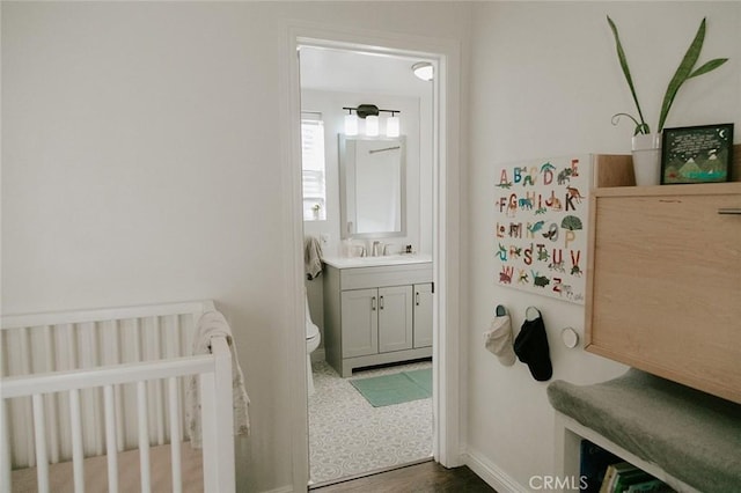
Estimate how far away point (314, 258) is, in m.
3.77
